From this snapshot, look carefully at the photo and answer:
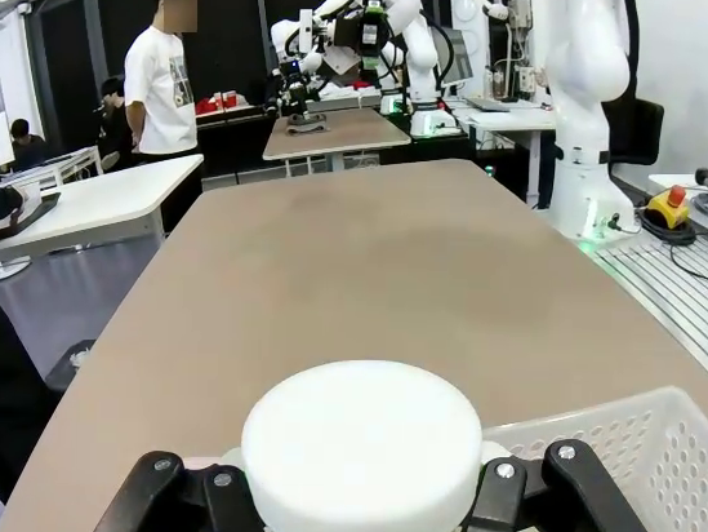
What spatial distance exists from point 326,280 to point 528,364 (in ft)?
0.84

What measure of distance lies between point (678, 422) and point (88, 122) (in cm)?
529.2

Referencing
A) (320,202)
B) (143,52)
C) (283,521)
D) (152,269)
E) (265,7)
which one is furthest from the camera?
(265,7)

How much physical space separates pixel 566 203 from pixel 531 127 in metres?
1.17

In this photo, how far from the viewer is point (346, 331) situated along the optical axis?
444 millimetres

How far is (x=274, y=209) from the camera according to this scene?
80.5 cm

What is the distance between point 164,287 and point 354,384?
0.52 meters

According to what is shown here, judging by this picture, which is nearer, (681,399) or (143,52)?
(681,399)

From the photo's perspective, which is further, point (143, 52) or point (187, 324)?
point (143, 52)

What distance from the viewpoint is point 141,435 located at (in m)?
0.33

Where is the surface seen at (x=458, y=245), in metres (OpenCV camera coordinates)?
(0.136, -0.027, 0.597)

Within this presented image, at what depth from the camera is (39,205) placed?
107.0 cm

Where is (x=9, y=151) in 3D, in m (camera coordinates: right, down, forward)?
(-2.720, -0.931, 2.902)

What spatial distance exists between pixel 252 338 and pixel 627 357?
352mm

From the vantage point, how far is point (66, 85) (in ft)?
13.21

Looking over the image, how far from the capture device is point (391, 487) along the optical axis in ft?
0.27

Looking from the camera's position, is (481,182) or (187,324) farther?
(481,182)

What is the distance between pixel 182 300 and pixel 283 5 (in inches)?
177.81

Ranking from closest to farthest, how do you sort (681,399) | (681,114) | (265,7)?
(681,399), (681,114), (265,7)

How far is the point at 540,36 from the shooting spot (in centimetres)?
414.1

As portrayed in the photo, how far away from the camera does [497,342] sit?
0.40m

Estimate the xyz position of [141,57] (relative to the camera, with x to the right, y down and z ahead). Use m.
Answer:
(-0.971, -0.959, 1.837)

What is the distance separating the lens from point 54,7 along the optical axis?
3.61 meters
